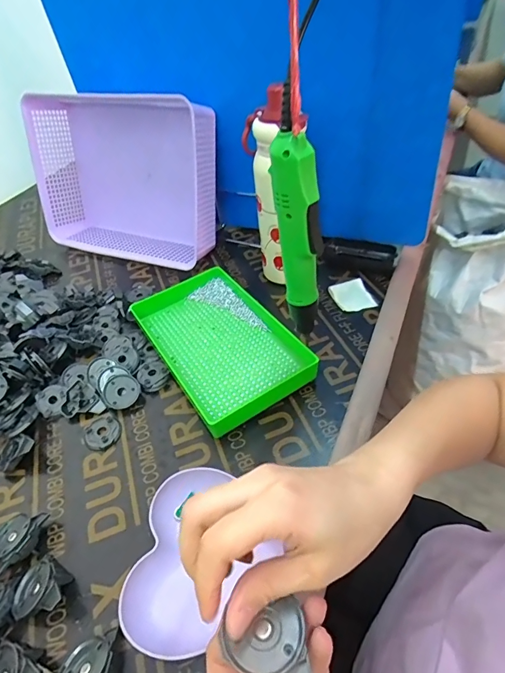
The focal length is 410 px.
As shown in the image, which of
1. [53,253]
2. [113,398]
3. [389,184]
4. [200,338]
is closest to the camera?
[113,398]

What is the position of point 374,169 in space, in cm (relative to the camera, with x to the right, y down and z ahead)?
(17.9, -24.6, 59.6)

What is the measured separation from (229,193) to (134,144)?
179 mm

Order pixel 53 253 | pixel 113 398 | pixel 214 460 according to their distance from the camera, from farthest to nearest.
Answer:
1. pixel 53 253
2. pixel 113 398
3. pixel 214 460

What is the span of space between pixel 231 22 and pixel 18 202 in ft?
2.226

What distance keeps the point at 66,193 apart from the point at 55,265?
0.478 ft

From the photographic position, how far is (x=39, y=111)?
2.163 ft

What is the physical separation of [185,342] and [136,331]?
0.080 metres

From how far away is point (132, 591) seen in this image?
0.330 meters

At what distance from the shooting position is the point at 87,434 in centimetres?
46.7

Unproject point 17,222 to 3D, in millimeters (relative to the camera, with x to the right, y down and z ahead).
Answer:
(-488, -237, 843)

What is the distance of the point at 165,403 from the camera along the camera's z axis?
0.495 meters

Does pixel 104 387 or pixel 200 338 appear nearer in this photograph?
pixel 104 387

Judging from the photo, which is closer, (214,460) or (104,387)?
(214,460)

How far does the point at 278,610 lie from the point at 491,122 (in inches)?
37.91

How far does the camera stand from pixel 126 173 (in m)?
0.718

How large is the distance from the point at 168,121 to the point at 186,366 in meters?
0.389

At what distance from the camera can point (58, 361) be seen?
0.550 metres

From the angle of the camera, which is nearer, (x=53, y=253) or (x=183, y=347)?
(x=183, y=347)

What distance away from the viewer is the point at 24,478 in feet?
1.447

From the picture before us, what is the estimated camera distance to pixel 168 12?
1.686 ft

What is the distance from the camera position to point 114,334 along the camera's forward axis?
0.564 m

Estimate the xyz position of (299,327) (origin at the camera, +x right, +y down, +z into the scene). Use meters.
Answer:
(0.053, -0.010, 0.455)
